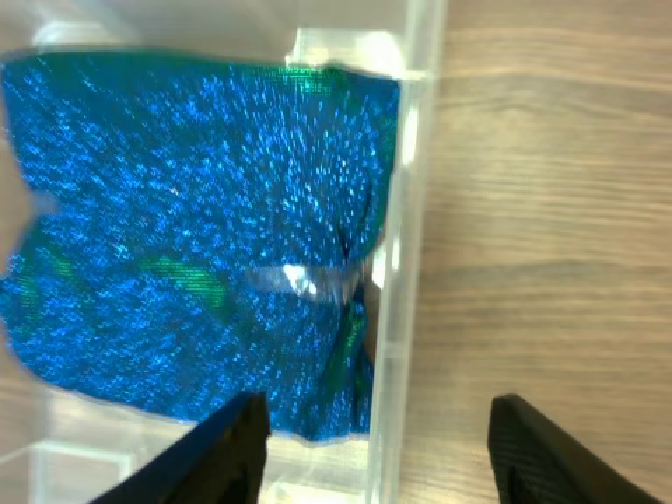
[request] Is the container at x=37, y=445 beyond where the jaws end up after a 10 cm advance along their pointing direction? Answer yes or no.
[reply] Yes
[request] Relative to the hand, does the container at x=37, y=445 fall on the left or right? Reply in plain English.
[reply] In the photo, the container at x=37, y=445 is found to the left of the gripper.
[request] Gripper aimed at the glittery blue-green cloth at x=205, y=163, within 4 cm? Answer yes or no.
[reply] No
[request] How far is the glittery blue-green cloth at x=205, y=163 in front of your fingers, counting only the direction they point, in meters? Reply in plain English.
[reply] Along the gripper's pointing direction, the glittery blue-green cloth at x=205, y=163 lies ahead of the fingertips by 0.150 m.
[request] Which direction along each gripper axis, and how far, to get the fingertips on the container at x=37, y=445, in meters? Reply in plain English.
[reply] The hand-frame displacement from the fingertips to the container at x=37, y=445 is 0.246 m to the left, 0.192 m down and 0.163 m forward.
